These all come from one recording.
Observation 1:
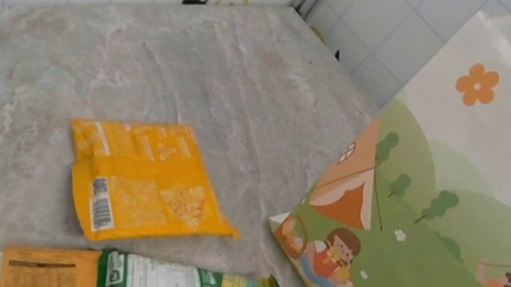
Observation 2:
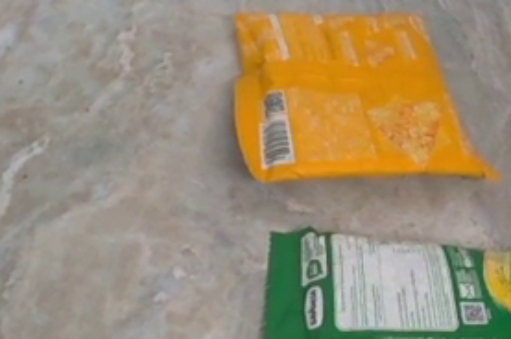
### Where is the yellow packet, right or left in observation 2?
right

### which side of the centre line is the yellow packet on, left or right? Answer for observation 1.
left

